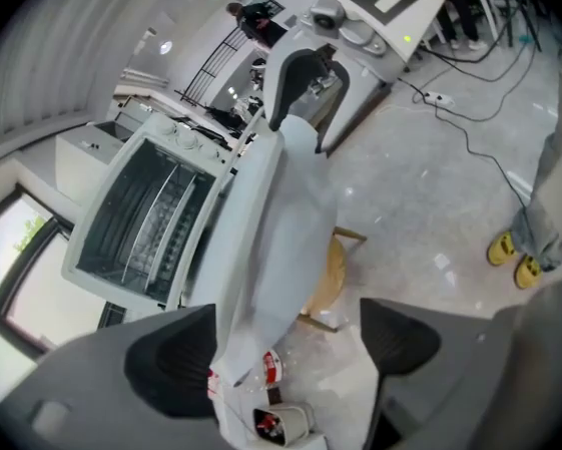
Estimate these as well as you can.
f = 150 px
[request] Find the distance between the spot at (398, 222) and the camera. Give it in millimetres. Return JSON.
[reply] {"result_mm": 631}
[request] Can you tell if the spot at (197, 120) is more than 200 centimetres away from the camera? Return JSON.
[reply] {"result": true}
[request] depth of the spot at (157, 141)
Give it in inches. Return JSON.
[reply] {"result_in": 10.5}
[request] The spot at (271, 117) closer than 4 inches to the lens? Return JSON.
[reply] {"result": false}
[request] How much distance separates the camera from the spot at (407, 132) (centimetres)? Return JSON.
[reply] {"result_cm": 75.1}
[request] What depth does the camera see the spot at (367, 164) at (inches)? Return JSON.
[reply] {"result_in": 37.2}
